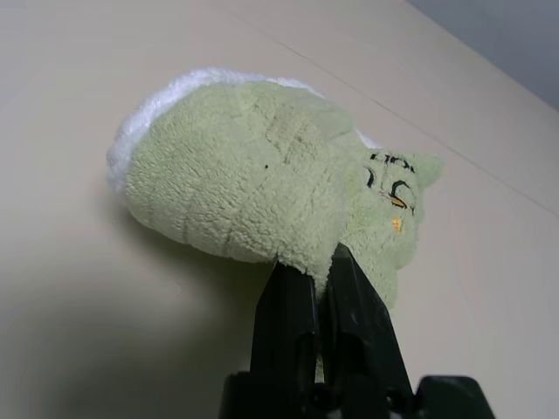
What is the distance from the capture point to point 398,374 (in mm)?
68

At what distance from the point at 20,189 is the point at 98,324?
69 mm

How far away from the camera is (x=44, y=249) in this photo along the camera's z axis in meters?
0.140

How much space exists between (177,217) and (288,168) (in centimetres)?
3.7

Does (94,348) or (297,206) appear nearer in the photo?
(297,206)

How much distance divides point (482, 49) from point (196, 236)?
896mm

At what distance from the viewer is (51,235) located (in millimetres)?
144

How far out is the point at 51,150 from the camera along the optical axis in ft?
0.542

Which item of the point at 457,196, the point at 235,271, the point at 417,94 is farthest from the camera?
the point at 417,94

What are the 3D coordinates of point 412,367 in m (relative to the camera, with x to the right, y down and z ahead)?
(0.074, 0.087, 0.193)

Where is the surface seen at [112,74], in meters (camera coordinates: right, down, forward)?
(-0.105, -0.087, 0.213)

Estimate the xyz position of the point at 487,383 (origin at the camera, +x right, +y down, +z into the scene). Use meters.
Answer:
(0.131, 0.107, 0.216)

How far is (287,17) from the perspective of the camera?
398mm

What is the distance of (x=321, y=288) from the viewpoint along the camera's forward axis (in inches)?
3.70

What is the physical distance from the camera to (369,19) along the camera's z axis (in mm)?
554

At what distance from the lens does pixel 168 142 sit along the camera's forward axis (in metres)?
0.104

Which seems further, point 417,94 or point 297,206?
point 417,94

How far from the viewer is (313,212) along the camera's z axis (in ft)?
0.331

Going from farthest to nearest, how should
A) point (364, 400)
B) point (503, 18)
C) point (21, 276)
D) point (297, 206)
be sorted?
1. point (503, 18)
2. point (21, 276)
3. point (297, 206)
4. point (364, 400)

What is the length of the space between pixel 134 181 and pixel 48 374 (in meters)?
0.078

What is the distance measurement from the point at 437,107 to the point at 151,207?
465 millimetres

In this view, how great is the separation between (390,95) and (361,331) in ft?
1.292

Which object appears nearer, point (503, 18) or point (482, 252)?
point (482, 252)
